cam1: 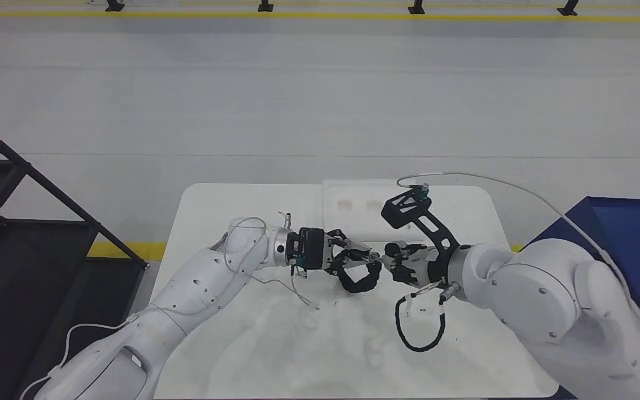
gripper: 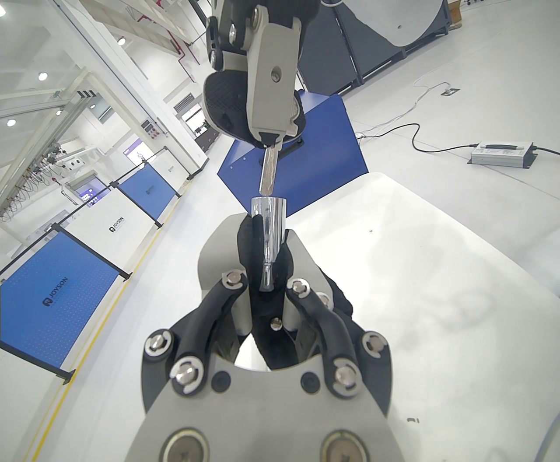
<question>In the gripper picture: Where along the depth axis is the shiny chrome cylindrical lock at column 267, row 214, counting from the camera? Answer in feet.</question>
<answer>0.4 ft or so.</answer>
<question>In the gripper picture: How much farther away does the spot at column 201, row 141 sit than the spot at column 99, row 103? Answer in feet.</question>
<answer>6.6 ft more distance.</answer>
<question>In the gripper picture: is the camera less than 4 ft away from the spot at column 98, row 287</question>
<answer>No.</answer>
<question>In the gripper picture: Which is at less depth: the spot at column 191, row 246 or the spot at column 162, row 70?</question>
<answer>The spot at column 191, row 246 is closer.</answer>
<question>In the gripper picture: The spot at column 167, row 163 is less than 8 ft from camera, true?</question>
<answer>No.</answer>
